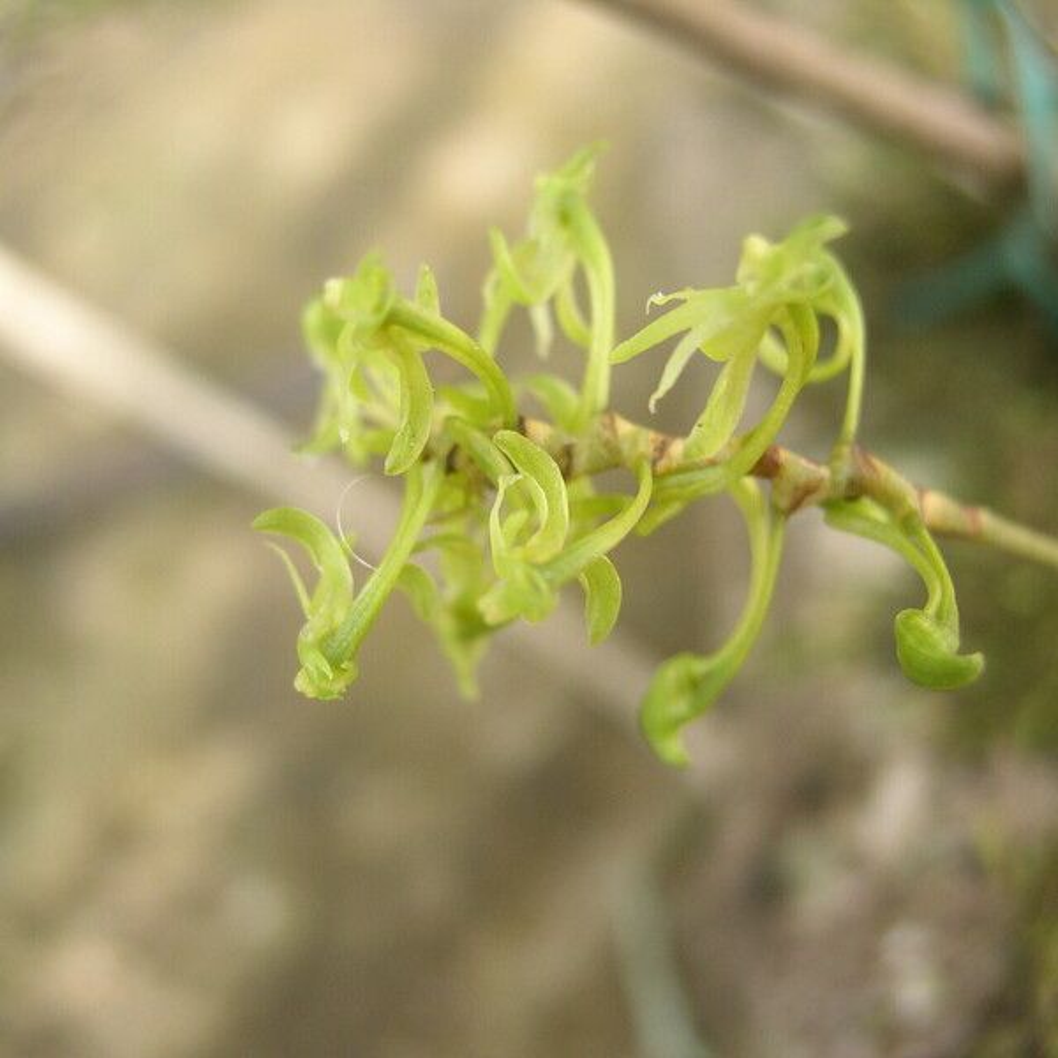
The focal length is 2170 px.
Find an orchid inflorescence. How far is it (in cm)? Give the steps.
Position in the image: (543, 473)
Edges: (311, 445), (1002, 522)
Size in pixels = sqrt((1002 - 311)^2 + (522 - 445)^2) = 695 px
Actual size ≈ 3.6 cm
Distance = focal length * actual size / size in pixels = 2170 * 3.6 / 695 = 11.2 cm
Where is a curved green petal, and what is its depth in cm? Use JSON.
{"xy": [600, 598], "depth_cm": 10.6}
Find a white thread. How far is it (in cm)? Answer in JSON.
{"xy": [339, 519], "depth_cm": 11.6}
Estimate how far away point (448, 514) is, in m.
0.117
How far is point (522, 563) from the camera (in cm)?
10.2
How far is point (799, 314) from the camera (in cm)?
10.6
